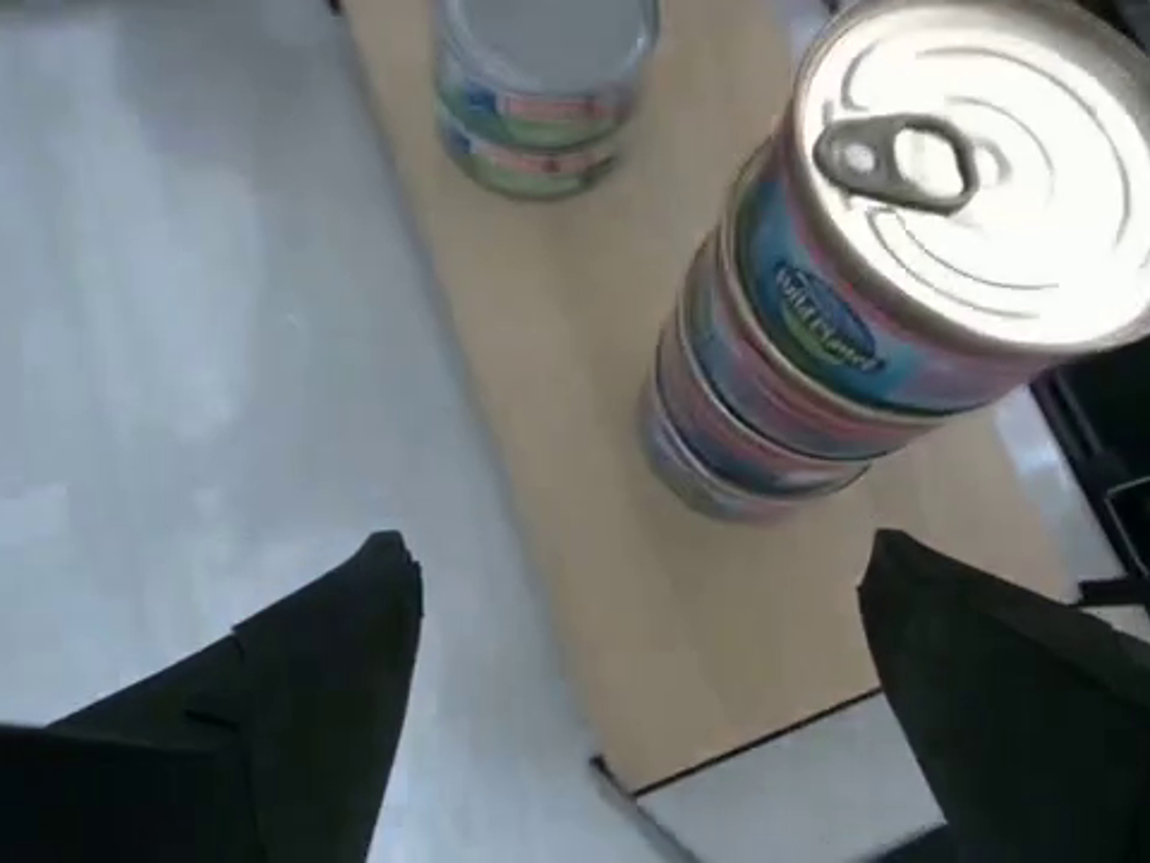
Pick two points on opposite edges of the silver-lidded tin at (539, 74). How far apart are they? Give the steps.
True size ≈ 7.3 cm
Endpoints: (437, 74), (640, 74)
Apparent size = 640 - 437 = 203 px
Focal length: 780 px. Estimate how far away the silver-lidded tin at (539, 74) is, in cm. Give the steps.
Depth = focal length * true size / apparent size = 780 * 7.3 / 203 = 28.0 cm
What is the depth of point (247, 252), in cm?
35.6
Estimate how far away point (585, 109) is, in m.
0.276
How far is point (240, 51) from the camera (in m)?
0.392
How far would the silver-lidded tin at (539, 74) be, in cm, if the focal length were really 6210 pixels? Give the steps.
Depth = focal length * true size / apparent size = 6210 * 7.3 / 203 = 223.3 cm
